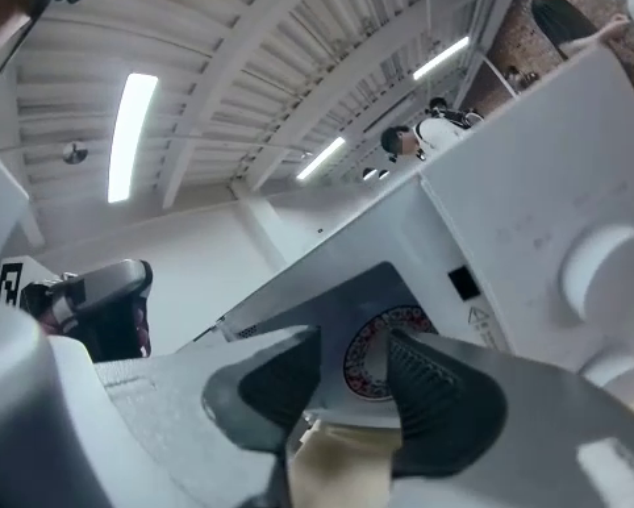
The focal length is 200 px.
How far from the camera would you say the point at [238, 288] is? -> 282.3 centimetres.
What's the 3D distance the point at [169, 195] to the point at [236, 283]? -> 146.0 centimetres.
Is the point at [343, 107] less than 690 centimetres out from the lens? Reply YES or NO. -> YES.
